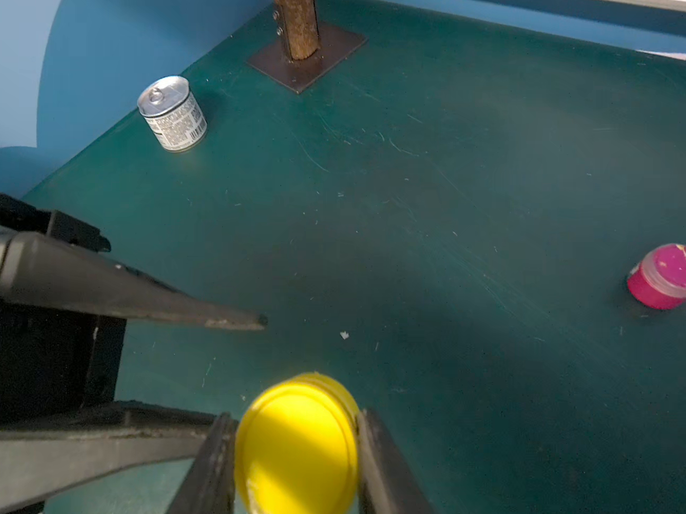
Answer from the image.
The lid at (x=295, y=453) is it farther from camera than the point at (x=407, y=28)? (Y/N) N
